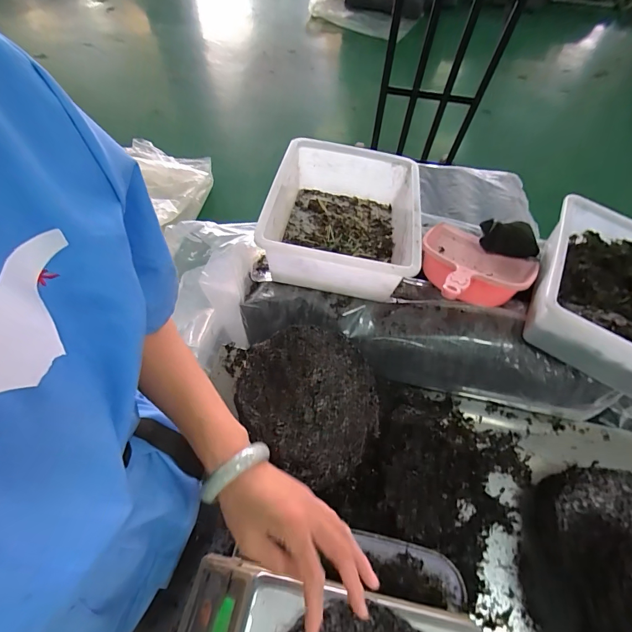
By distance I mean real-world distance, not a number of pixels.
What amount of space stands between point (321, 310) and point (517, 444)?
18.24 inches

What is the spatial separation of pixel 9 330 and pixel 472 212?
1589mm

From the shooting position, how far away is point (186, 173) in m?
1.907

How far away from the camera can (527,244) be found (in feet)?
2.544

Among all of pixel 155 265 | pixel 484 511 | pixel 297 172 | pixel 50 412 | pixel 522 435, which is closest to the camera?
pixel 50 412

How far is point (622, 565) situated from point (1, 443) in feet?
2.293

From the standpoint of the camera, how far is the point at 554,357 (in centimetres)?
66.0

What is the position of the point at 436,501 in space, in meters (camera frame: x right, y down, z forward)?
(0.205, 0.316, 0.645)

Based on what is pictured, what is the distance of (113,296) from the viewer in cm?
25.2

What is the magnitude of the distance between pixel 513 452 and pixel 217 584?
1.881ft

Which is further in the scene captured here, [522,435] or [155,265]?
[522,435]

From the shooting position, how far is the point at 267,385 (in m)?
0.549

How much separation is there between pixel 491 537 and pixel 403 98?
1.589 m

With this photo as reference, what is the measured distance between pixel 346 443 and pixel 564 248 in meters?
0.521

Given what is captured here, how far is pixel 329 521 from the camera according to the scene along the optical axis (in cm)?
33.9

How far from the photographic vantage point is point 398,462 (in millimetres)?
676

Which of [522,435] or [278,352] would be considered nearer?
[278,352]

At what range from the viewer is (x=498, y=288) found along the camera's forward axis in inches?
26.22

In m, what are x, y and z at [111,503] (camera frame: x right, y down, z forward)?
(-0.149, 0.137, 0.275)

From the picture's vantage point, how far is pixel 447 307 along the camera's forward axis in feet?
2.301

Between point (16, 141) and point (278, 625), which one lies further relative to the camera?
point (278, 625)

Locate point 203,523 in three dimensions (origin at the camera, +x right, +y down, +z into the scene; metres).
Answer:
(-0.184, 0.341, 0.622)

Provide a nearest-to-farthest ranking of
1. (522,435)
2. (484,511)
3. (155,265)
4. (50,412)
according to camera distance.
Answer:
(50,412) → (155,265) → (484,511) → (522,435)
